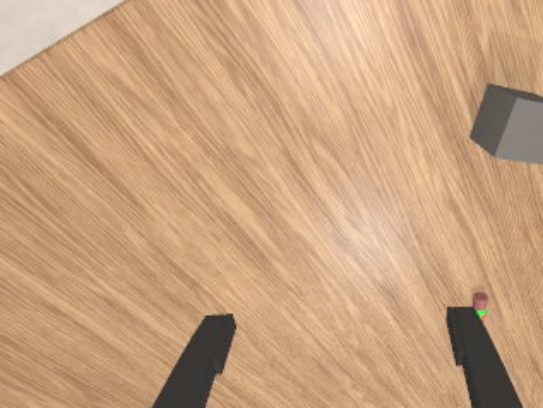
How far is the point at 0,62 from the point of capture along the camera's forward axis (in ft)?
3.498

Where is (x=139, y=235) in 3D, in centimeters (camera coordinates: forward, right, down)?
(34.3, -9.5, 2.5)

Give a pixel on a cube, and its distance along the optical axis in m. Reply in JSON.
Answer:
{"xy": [516, 124], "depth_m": 0.249}

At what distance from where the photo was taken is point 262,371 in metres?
0.421

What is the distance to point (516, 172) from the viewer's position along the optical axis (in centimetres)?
31.3

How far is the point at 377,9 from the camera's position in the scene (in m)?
0.260

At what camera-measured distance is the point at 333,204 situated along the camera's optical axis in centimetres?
32.9

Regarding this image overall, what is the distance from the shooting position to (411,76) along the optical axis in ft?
0.915

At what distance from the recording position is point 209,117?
0.298 metres

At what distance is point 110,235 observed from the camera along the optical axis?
0.343m
